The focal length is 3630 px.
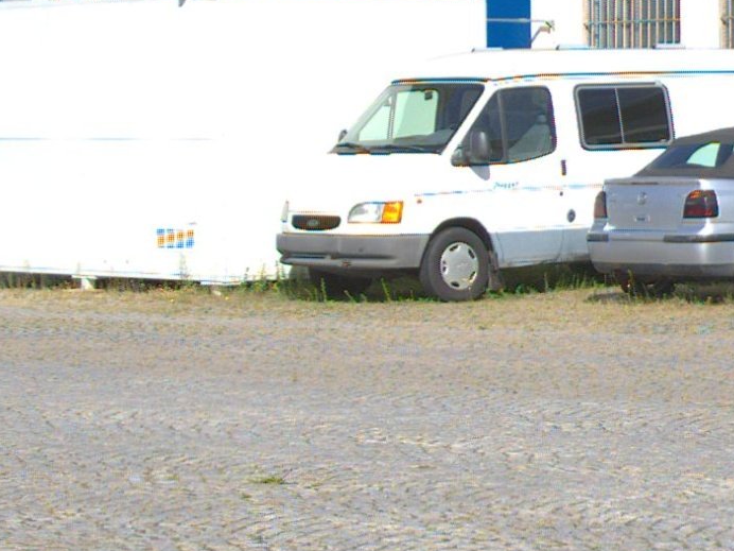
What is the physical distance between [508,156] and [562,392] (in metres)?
11.6

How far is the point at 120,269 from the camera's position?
3396 cm

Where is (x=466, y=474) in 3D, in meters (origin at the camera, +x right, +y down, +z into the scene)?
(0.40, 0.80, 14.83)

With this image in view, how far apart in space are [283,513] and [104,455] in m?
2.24

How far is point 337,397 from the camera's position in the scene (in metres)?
18.8

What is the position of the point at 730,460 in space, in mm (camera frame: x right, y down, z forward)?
(1563, 791, 15593)

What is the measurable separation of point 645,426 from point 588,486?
2704 millimetres

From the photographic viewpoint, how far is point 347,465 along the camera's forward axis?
1530 cm

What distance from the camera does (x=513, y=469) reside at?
49.8ft

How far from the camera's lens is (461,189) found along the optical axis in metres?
30.5

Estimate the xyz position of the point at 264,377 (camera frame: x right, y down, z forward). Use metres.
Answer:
(-0.57, 0.57, 20.47)

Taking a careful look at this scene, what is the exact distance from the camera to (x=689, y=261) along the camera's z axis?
28783 mm

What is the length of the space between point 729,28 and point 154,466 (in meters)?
23.7

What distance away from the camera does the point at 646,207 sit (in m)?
29.4

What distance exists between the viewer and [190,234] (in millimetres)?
33120

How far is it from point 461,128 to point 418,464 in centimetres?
1561

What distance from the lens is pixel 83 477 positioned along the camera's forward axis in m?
15.0

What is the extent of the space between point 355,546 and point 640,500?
1710 millimetres
